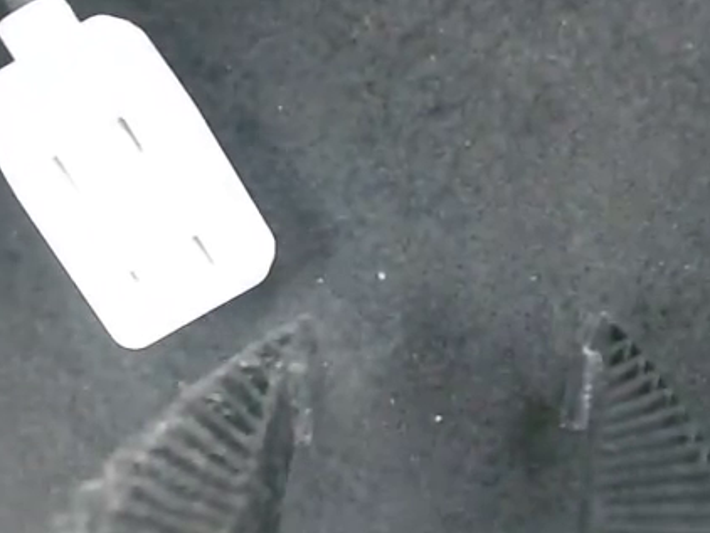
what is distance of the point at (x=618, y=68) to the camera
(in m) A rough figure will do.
0.14 meters
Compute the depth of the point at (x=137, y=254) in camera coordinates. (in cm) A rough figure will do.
13 centimeters
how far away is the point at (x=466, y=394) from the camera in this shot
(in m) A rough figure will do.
0.15 meters
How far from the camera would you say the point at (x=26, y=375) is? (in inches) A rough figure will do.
6 inches
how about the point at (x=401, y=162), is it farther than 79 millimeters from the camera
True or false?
true
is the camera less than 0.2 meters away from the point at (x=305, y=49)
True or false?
true
